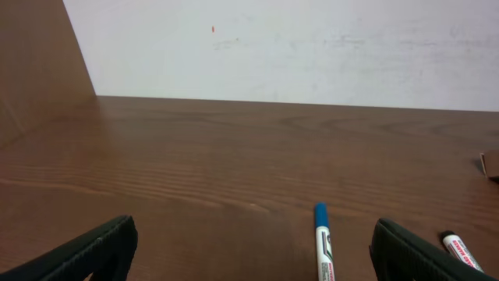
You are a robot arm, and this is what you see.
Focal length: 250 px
Question: Teleop check — nudging the hand 10 in forward, would it still be short of the blue-capped marker? Answer in JSON.
Answer: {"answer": false}

Question: Should the end effector go left or right so it's aligned with the blue-capped marker? Answer in JSON.
Answer: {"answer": "right"}

Question: Along the gripper frame's vertical axis, how far is the blue-capped marker from where the gripper points in inches? Answer in JSON. Use signs: + is down.
Answer: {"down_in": 5.4}

